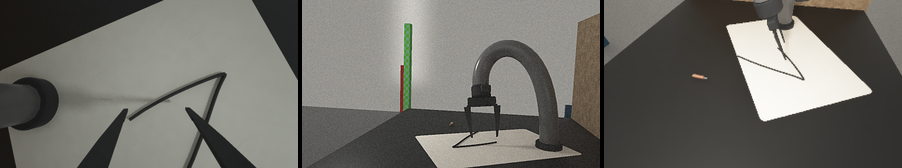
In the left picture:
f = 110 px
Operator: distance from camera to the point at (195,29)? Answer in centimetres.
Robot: It's 19.0 centimetres away.
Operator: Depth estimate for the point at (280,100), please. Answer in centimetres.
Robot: That's 16.8 centimetres.
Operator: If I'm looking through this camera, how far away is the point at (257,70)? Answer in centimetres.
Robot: Close to 17.5 centimetres.
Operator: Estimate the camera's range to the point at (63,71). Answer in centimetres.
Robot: Depth: 20.4 centimetres.
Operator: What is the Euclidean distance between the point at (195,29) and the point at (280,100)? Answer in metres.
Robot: roughly 0.171 metres
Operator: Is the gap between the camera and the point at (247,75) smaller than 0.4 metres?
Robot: Yes
